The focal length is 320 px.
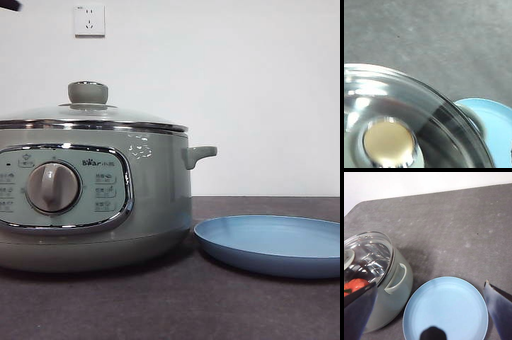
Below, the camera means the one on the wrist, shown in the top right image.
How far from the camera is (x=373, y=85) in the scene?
1.159ft

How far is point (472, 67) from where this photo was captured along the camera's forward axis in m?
0.646

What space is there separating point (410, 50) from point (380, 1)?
0.158 meters

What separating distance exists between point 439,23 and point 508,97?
0.228 meters

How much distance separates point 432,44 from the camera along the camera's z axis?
0.655 m

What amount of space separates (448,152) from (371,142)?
0.139m

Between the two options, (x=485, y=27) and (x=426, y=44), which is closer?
(x=426, y=44)

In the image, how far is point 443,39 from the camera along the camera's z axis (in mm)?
679

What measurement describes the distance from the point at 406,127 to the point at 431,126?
113 millimetres

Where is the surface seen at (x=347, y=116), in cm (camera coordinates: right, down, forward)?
(-8.8, 3.5, 34.8)

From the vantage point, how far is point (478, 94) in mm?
596

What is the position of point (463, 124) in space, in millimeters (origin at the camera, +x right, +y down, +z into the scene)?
(38, 44, 346)

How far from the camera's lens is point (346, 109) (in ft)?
1.135

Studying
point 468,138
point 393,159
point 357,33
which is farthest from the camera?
point 357,33

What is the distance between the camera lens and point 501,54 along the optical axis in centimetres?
70.6

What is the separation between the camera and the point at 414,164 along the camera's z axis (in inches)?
10.09

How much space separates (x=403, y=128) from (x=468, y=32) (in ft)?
1.684

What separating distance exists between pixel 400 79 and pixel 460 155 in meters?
0.106

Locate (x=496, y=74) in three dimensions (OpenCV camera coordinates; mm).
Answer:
(140, -19, 655)

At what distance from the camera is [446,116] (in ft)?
1.167

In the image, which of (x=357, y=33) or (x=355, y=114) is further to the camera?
(x=357, y=33)

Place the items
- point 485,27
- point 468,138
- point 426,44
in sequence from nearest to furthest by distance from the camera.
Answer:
point 468,138 < point 426,44 < point 485,27
